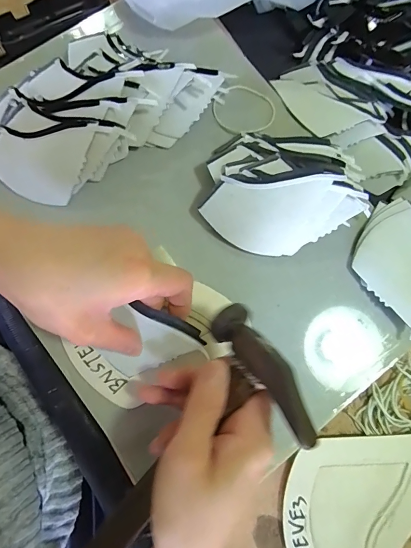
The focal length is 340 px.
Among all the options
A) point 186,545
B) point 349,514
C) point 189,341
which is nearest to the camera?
point 186,545

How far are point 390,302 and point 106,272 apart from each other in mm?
221

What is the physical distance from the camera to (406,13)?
34.8 centimetres

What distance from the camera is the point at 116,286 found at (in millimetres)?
199

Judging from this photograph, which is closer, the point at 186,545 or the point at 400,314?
the point at 186,545

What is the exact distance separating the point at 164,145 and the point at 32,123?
0.338 ft

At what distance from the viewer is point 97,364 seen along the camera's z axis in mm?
264

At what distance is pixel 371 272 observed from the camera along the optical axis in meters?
0.281

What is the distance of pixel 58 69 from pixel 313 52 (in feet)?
0.818

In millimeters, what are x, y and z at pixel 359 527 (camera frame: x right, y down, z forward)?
(122, 201, 271)

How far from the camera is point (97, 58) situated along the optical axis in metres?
0.283

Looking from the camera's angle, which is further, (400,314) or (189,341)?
(400,314)

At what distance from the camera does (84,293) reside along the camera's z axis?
0.196m

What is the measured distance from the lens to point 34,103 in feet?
0.890

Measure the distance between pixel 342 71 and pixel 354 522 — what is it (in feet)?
1.352

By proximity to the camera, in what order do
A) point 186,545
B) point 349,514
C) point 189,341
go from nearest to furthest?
point 186,545, point 189,341, point 349,514

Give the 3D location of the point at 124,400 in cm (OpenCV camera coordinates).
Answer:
(-6.1, 9.5, 25.9)

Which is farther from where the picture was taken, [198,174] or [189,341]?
[198,174]

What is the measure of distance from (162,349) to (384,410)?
192 millimetres

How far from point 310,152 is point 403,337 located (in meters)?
0.169

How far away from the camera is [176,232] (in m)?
0.292

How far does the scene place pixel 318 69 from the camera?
1.154 feet

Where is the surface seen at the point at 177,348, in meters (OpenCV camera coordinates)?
(-0.021, 0.054, 0.252)
